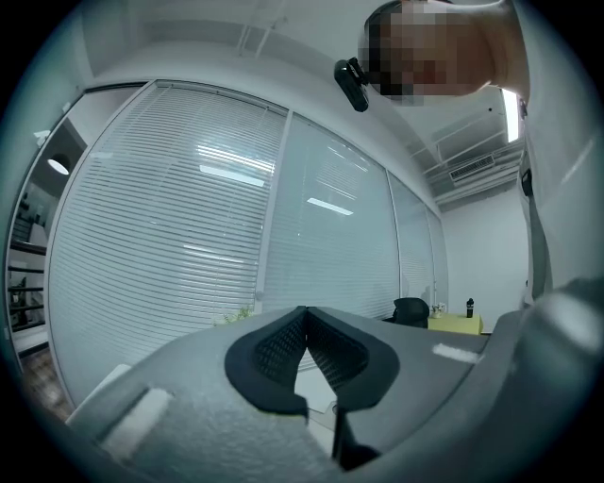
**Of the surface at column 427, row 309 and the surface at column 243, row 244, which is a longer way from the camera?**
surface at column 427, row 309

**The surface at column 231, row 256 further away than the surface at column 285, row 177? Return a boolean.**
False

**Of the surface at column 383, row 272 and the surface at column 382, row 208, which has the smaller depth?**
surface at column 383, row 272

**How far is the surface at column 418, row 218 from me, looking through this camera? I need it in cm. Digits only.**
149.4

